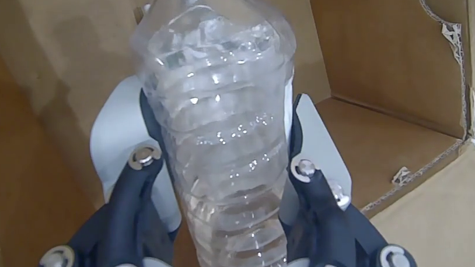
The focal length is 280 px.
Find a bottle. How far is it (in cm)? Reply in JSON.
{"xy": [212, 50], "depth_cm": 8.8}
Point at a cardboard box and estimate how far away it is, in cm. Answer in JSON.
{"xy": [419, 14], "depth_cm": 21.0}
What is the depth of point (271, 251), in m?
0.124
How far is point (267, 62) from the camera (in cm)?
9.3
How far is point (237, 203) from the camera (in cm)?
11.1
